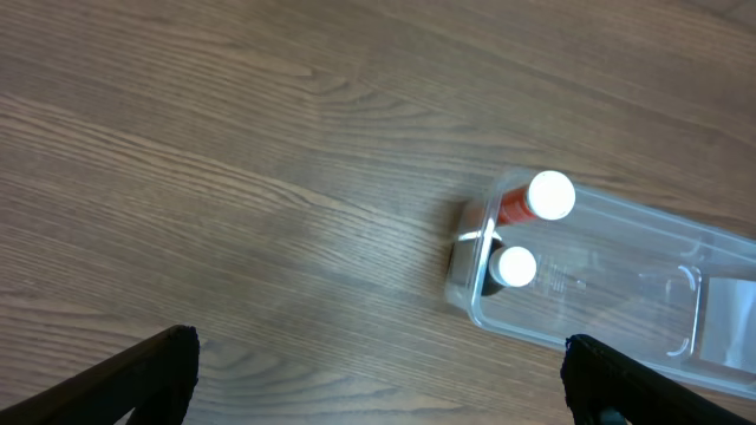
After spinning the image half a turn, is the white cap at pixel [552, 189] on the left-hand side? yes
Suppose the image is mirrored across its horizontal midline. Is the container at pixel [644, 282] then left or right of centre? right
